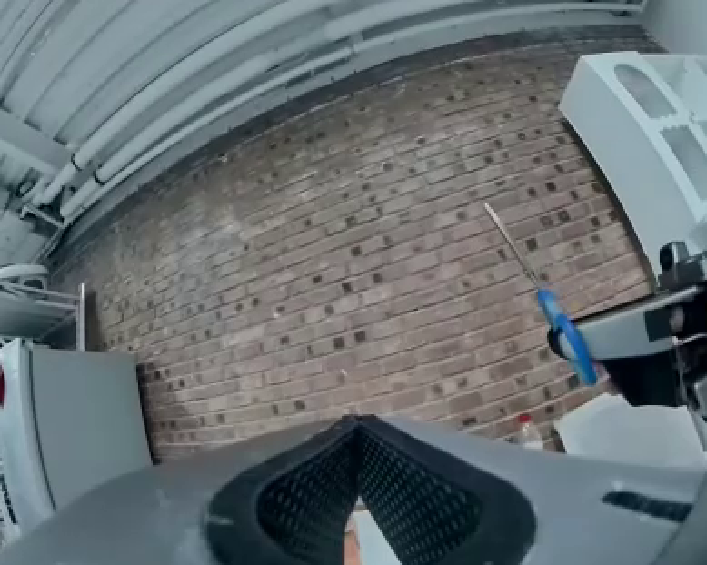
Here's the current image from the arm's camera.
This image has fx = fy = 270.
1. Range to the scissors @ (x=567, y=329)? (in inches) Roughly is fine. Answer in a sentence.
The depth of the scissors @ (x=567, y=329) is 6 in.
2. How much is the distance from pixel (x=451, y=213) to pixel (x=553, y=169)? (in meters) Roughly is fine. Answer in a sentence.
Measured point to point, pixel (x=451, y=213) and pixel (x=553, y=169) are 0.45 m apart.
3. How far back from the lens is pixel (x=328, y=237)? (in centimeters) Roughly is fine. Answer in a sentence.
Pixel (x=328, y=237) has a depth from the camera of 102 cm.
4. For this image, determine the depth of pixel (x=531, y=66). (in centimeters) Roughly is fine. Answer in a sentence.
In this image, the depth of pixel (x=531, y=66) is roughly 98 cm.
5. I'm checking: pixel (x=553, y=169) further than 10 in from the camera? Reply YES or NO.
YES.
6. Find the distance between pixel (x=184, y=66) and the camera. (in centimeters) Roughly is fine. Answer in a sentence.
Measured from the camera, pixel (x=184, y=66) is 87 cm away.
